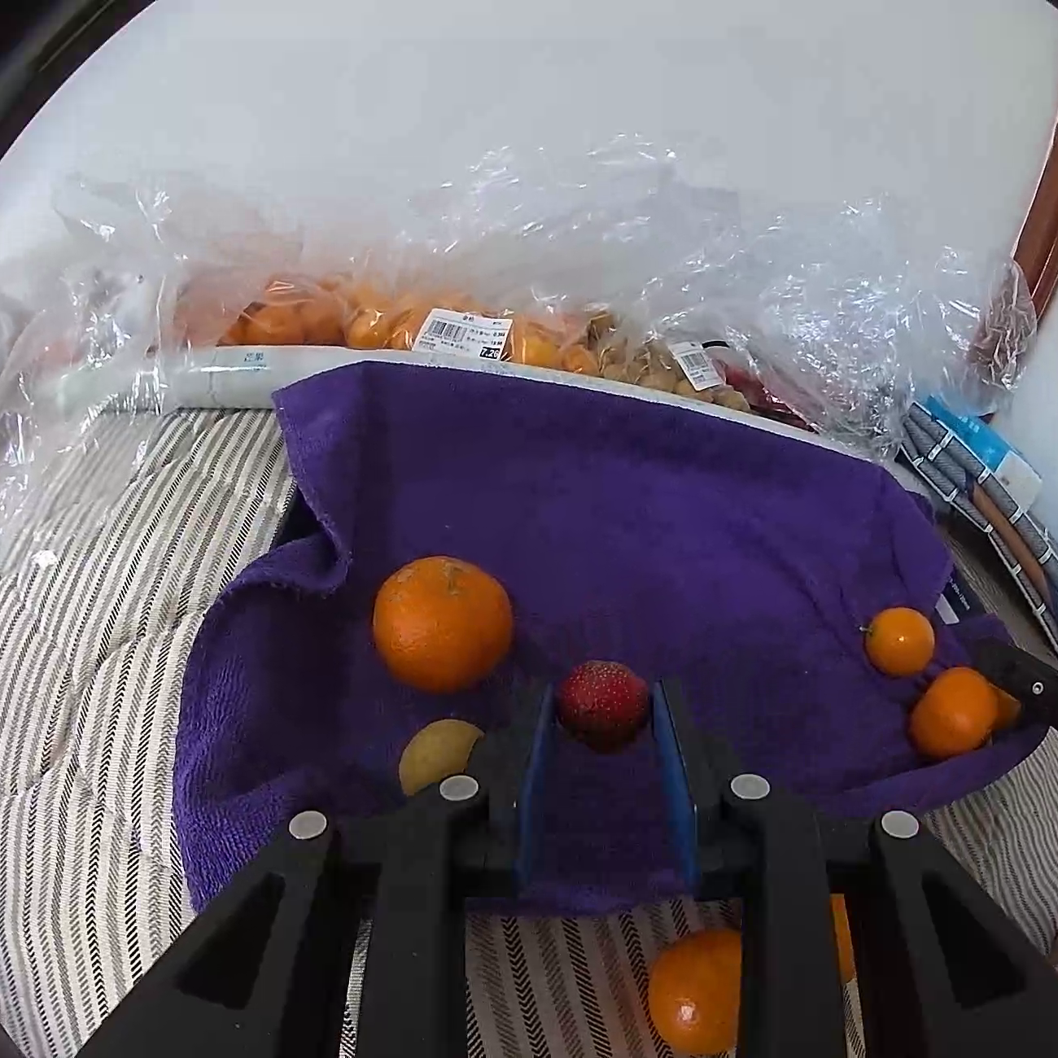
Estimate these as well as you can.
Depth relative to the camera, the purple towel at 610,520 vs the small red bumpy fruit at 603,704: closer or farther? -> farther
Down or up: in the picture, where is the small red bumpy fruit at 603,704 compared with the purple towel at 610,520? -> down
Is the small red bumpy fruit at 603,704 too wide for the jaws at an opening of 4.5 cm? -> no
